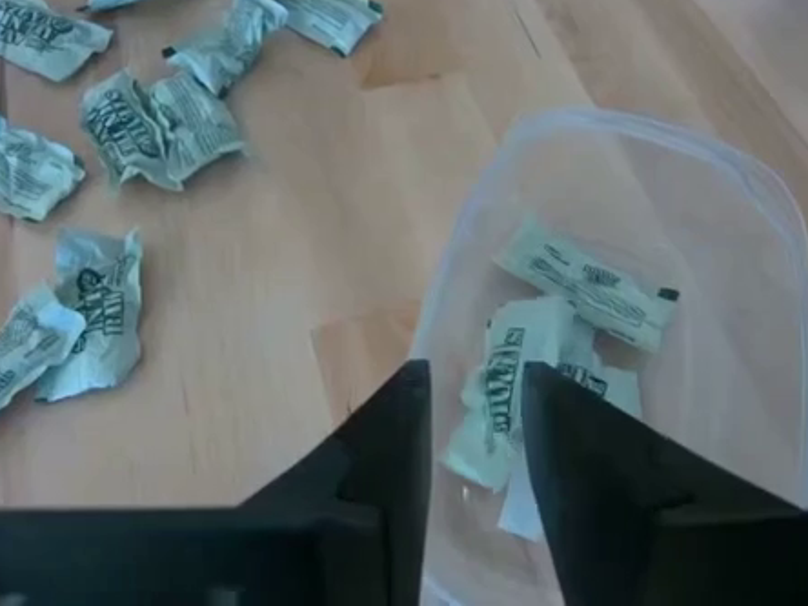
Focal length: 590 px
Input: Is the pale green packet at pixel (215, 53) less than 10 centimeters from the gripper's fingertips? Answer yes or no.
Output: No
